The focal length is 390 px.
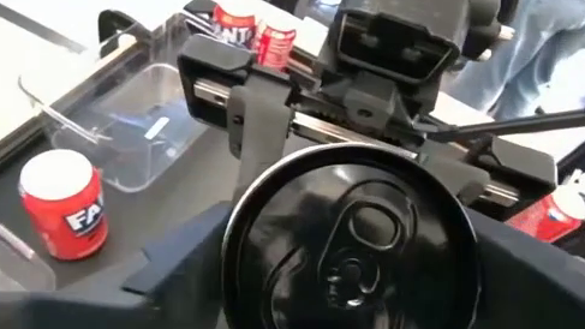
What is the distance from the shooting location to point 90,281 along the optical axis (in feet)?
0.21

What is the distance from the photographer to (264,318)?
0.292 feet

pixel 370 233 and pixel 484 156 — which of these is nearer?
pixel 370 233

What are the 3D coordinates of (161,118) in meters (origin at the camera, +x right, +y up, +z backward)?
(-0.196, 0.069, -0.585)

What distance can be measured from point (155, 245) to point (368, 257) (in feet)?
0.15

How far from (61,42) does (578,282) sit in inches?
80.23

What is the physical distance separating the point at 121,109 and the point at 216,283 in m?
0.55

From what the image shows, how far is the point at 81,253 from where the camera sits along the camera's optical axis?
0.42 metres

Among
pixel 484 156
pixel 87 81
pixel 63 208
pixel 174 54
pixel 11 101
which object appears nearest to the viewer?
pixel 484 156

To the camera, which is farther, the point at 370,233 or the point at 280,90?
the point at 280,90

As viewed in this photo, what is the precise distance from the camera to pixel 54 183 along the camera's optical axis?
34.9 centimetres

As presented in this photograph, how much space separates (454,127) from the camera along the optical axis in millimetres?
680

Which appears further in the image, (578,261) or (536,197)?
(536,197)

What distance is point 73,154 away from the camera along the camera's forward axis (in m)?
0.37

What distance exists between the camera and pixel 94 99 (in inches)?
22.38

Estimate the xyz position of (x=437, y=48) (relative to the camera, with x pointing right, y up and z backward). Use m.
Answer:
(0.056, 0.044, -0.146)

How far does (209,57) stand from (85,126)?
43.5 cm

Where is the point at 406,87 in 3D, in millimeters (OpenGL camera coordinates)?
(54, 37, -181)

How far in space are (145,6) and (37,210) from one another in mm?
1962

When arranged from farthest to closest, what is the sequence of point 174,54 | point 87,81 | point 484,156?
point 174,54 > point 87,81 > point 484,156

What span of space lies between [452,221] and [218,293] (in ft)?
0.19

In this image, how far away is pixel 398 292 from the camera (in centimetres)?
8.9

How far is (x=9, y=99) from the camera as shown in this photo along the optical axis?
1470mm
